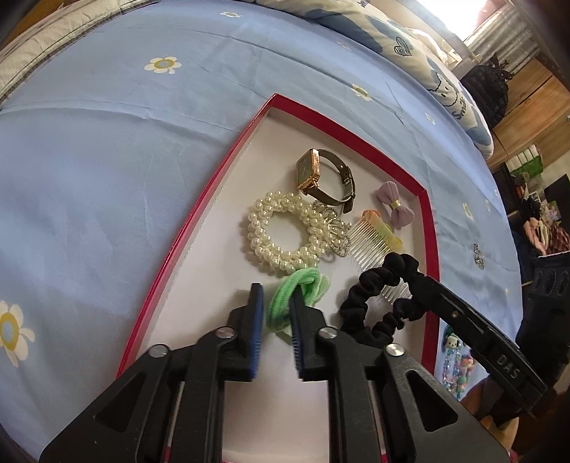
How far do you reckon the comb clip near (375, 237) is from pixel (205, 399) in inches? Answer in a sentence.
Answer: They're about 7.1 inches apart.
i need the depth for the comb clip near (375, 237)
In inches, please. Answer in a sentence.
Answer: It's about 7.4 inches away.
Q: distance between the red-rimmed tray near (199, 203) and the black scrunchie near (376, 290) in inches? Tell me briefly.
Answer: Somewhere around 5.2 inches.
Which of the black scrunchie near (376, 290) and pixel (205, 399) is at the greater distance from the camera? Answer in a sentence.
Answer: The black scrunchie near (376, 290) lies farther out.
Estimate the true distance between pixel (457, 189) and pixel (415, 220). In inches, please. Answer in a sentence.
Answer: The distance is about 10.5 inches.
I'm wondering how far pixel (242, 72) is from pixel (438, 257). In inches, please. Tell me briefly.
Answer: ~12.0 inches
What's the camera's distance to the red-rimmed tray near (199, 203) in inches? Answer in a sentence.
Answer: It's roughly 4.3 inches from the lens.
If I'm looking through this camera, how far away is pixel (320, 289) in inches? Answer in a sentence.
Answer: It's about 5.3 inches away.
